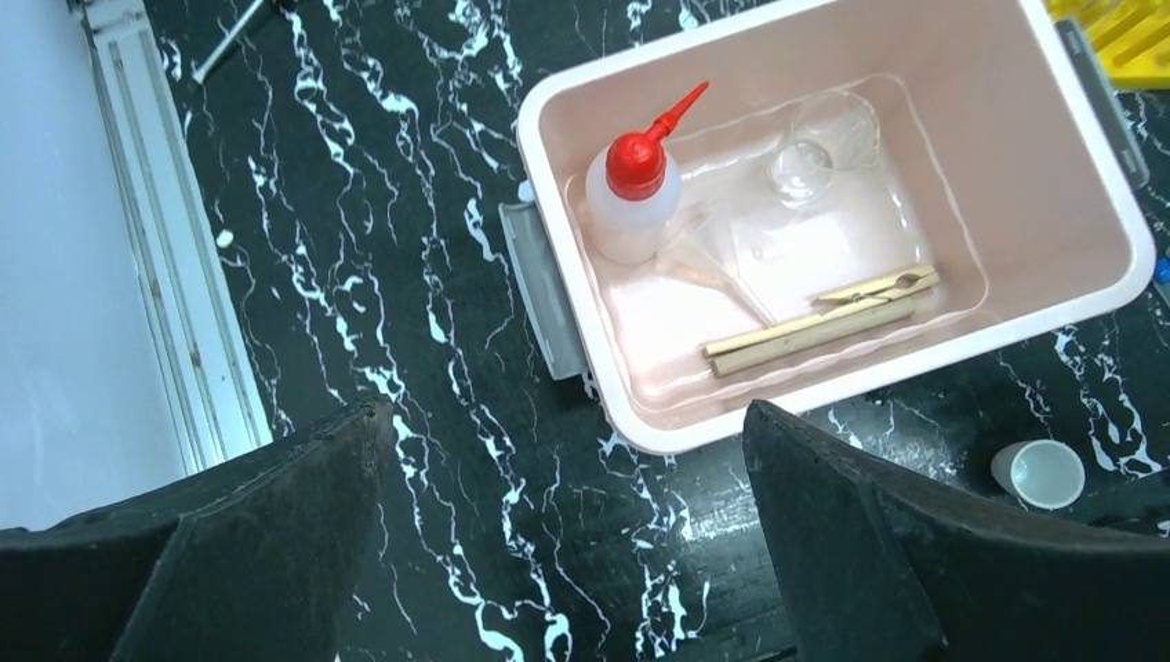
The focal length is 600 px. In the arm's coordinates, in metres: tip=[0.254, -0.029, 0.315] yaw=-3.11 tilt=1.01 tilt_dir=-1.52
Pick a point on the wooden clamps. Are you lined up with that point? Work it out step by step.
Wooden clamps: at (820, 317)
Going straight down, the gripper lands at: (582, 415)
Gap right in the image ≈ 0.174 m
Gap up in the image ≈ 0.071 m
Image right, in the arm's axes = (cos(yaw), sin(yaw)) = (cos(-3.11), sin(-3.11)) = (-1.000, -0.032)
Image up, in the arm's axes = (-sin(yaw), cos(yaw)) = (0.032, -1.000)
Move = gap right * image right + gap up * image up = 0.174 * (-1.000, -0.032) + 0.071 * (0.032, -1.000) = (-0.172, -0.077) m
New position = tip + move = (0.254, -0.029) + (-0.172, -0.077) = (0.082, -0.106) m
Distance to move = sqrt((-0.172)^2 + (-0.077)^2) = 0.188 m
Lined up (within 0.02 m)? 0.188 >= 0.02, so no
